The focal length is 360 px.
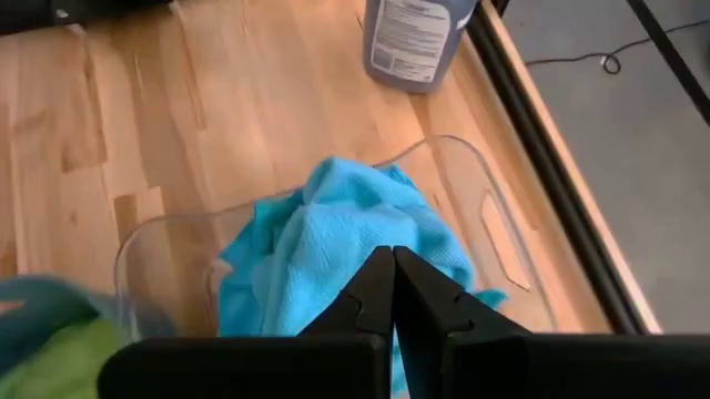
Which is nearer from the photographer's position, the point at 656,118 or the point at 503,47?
the point at 503,47

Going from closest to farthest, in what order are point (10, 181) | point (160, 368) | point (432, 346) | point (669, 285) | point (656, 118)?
point (160, 368)
point (432, 346)
point (10, 181)
point (669, 285)
point (656, 118)

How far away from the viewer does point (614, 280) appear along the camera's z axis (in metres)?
0.33

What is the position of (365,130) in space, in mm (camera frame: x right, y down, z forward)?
(4, -72, 374)

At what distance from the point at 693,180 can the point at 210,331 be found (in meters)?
1.70

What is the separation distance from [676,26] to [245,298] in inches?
81.59

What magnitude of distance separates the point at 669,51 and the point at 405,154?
1756 millimetres

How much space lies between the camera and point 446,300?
7.0 centimetres

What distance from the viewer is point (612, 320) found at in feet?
1.06

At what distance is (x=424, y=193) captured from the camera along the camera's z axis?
1.171 feet

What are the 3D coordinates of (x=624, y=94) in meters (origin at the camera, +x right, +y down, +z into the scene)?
(1.040, -0.415, 1.413)

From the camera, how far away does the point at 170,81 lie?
1.250 ft

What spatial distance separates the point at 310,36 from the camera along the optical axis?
1.329ft

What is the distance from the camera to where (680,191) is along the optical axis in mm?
1304

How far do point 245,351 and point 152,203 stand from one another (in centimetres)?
36.2

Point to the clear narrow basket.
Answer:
(489, 239)

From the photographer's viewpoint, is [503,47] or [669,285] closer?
[503,47]

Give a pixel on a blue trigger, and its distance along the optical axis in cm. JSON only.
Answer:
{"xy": [416, 40], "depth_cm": 31.4}

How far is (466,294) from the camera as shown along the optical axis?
7.3 cm
